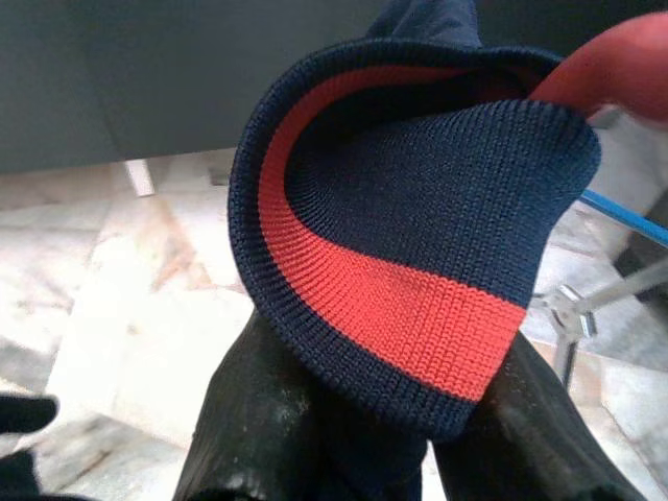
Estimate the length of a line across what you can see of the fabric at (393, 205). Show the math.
Real size ~ 5.5 cm
Edges: (309, 368), (476, 48)
Apparent size = sqrt((476 - 309)**2 + (368 - 48)**2) = 361 px
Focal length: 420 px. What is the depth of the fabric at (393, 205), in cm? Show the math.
Depth = focal length * real size / apparent size = 420 * 5.5 / 361 = 6.4 cm
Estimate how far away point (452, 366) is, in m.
0.056
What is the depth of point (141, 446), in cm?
65.9
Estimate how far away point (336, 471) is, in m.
0.072
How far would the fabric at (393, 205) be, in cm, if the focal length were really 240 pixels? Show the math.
Depth = focal length * real size / apparent size = 240 * 5.5 / 361 = 3.7 cm
